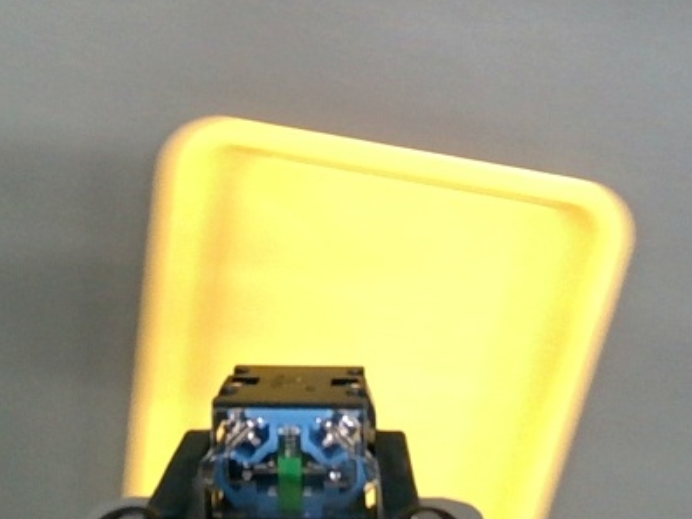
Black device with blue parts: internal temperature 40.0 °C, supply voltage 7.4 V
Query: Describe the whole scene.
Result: A yellow tray with a raised rim lies on a plain grey surface, and nothing can be seen lying in the part of it that is in view. At the bottom of the picture, a black device with blue and green parts inside covers some of the tray.
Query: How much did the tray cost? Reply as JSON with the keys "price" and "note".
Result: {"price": null, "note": "The price can't be told from the photo."}
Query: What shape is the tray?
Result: The tray looks like a rectangle with rounded corners.
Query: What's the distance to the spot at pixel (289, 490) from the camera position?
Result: That's 14.2 centimetres.
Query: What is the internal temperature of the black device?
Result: 40.0 °C
